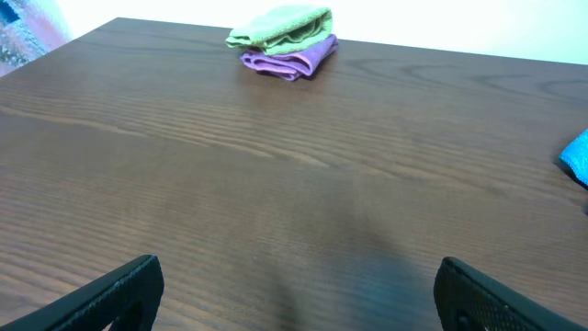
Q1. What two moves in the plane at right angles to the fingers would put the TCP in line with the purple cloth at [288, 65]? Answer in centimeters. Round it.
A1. Left by 1 cm, then up by 1 cm.

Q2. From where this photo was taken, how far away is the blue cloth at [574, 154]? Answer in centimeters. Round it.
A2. About 31 cm.

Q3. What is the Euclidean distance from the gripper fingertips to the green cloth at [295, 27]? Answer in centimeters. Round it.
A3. About 42 cm.

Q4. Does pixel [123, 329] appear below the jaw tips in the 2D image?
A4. Yes.

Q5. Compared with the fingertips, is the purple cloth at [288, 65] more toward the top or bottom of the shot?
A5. Top.

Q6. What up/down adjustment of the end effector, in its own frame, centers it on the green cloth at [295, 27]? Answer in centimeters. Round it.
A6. Up by 6 cm.

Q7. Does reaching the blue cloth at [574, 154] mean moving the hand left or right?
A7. Right.

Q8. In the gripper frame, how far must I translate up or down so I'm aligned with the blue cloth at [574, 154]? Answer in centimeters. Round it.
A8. Down by 6 cm.

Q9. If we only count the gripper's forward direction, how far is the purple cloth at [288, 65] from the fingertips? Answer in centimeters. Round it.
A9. About 39 cm.

